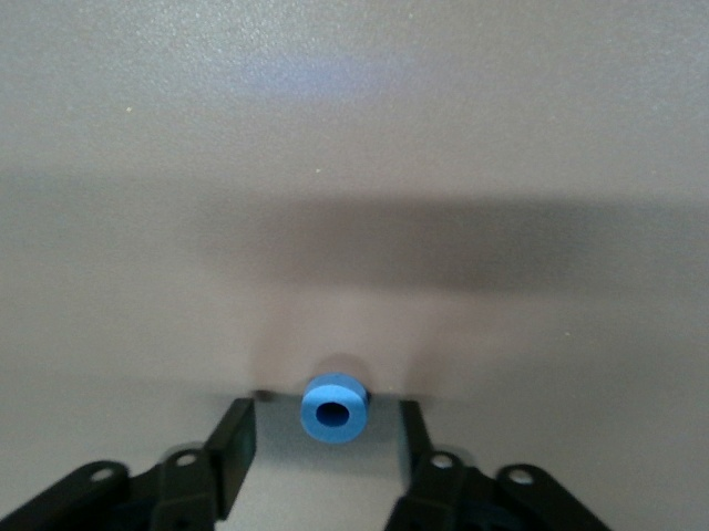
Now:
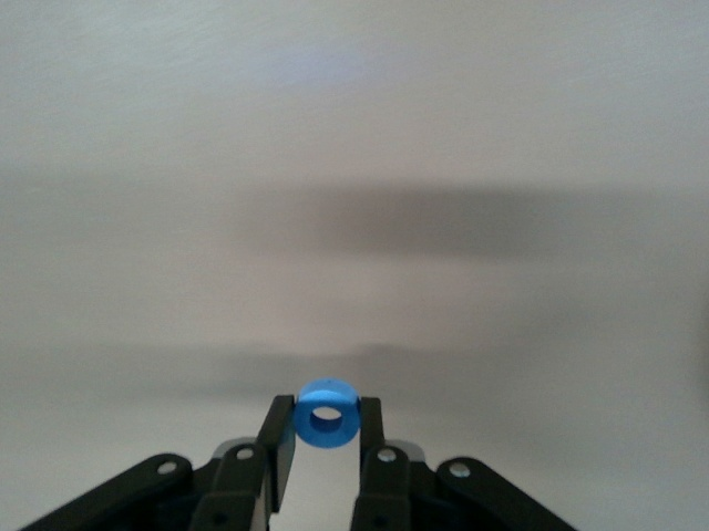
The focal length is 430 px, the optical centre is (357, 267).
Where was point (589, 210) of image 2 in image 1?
out of view
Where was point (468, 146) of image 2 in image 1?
out of view
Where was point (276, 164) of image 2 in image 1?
[482, 71]
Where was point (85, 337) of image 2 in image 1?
[188, 317]
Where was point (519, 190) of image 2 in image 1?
out of view
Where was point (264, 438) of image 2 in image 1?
on the gripper
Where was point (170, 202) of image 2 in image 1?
[324, 127]
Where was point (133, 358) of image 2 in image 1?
[247, 349]
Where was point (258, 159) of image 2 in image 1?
[457, 64]
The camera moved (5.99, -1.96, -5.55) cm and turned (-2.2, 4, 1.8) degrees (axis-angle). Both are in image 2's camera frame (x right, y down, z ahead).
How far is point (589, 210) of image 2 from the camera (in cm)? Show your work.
Match in image 1: out of view, so can't triangulate
Depth: about 18.9 cm
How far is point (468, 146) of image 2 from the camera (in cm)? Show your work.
Match in image 1: out of view, so can't triangulate
Depth: about 17.9 cm
